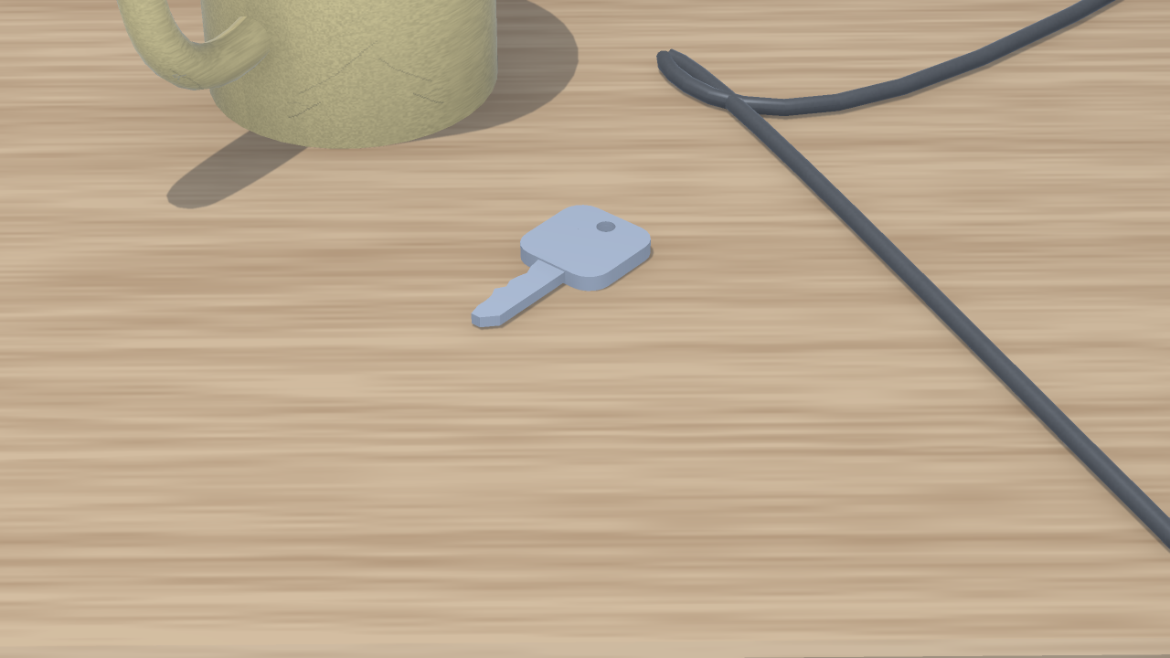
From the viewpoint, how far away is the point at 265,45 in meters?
0.55

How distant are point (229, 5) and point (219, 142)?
3.1cm

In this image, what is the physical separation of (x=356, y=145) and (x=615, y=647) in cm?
16.9

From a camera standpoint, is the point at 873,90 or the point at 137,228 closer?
the point at 137,228

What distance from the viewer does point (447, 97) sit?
1.850 feet

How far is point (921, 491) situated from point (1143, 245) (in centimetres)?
9.7

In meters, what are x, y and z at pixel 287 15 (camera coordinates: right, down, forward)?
(-0.063, -0.067, 0.543)

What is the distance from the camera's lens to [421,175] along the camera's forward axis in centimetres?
55.2

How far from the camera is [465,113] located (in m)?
0.57

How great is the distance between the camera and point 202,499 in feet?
1.52

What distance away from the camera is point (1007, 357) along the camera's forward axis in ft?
1.61

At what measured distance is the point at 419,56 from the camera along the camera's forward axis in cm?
55.3

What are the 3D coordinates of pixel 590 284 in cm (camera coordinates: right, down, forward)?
(0.1, -0.9, 51.5)

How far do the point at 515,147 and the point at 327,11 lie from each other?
0.170 feet

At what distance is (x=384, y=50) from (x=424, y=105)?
18 mm

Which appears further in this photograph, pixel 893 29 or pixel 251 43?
pixel 893 29

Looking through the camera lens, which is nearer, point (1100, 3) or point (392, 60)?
point (392, 60)

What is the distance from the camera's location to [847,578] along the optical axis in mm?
445

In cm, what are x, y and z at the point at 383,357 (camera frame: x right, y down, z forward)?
(-3.9, 0.6, 49.8)

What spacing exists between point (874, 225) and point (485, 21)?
10.2cm

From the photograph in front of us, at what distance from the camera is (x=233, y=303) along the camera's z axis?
0.51 m
